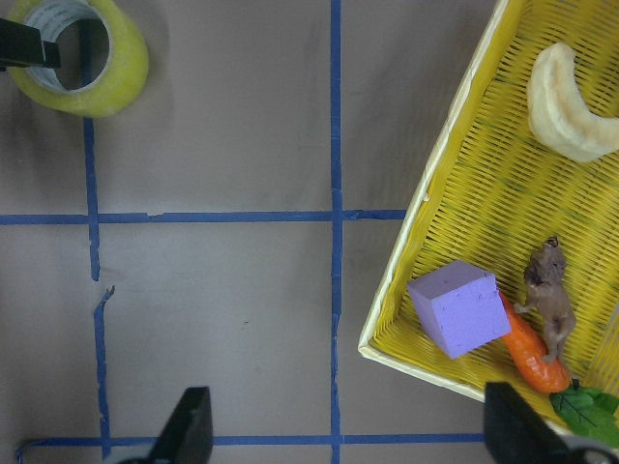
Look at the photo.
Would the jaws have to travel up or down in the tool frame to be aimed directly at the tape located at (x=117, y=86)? In the gripper's frame, pointing straight at the tape located at (x=117, y=86) requires the gripper to move up.
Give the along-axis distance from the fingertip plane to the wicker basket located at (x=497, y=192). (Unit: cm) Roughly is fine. Still 29cm.
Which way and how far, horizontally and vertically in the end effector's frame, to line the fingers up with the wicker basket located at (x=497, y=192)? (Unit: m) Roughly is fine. It's 0.17m right and 0.07m up in the gripper's frame.
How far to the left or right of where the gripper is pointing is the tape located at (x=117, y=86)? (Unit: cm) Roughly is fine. That's 19cm left.
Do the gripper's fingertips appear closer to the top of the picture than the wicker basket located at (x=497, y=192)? No.
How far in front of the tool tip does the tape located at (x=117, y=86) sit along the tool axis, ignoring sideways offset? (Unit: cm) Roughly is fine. Estimated 25cm.
